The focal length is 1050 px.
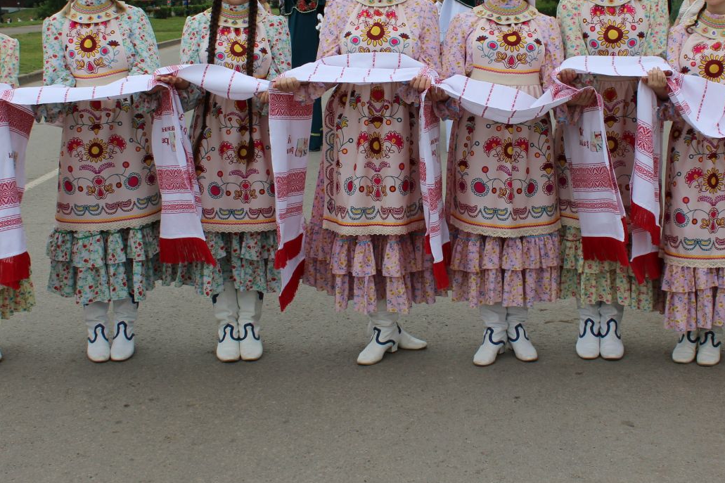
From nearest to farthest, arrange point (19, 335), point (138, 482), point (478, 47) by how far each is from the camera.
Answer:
point (138, 482) < point (478, 47) < point (19, 335)

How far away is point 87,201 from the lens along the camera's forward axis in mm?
5129

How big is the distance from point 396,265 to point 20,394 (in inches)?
71.8

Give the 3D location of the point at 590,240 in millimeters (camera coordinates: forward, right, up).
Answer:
(4946, 1073, 8)

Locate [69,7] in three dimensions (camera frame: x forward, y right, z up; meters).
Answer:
(5.07, -1.42, 1.13)

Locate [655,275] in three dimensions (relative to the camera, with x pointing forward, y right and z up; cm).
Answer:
(499, 139, -16)

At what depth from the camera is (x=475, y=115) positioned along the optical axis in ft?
16.1

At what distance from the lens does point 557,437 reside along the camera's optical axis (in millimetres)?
4289

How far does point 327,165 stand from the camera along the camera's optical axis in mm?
5150

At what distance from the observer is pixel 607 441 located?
167 inches

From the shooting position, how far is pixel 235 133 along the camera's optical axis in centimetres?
520

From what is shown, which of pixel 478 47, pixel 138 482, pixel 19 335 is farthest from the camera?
pixel 19 335

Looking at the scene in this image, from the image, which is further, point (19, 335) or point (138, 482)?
point (19, 335)

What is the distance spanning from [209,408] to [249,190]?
1.10 meters

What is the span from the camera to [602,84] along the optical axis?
5.00m

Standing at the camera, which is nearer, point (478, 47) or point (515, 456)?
point (515, 456)

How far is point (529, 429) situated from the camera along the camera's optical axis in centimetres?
438

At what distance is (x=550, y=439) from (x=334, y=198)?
1.57 m

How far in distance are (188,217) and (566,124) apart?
6.11 feet

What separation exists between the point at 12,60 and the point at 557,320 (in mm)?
3196

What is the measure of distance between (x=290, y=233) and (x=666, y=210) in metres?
1.81

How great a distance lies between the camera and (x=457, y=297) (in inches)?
203

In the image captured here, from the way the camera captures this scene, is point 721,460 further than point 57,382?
No
